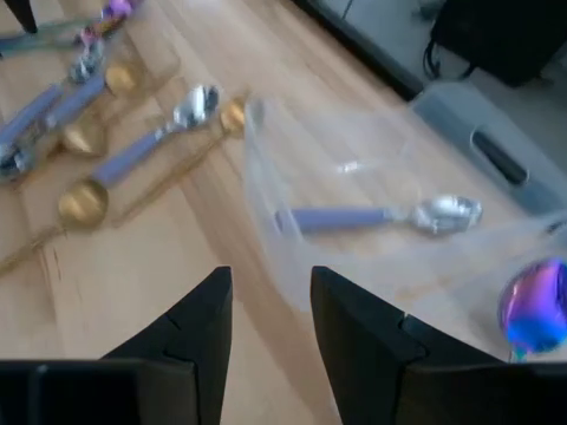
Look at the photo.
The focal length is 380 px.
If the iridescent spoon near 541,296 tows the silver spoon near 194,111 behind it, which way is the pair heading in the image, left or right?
Right
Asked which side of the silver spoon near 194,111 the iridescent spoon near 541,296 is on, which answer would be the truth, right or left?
Right
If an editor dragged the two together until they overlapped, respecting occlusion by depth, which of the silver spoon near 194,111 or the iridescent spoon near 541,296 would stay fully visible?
The iridescent spoon
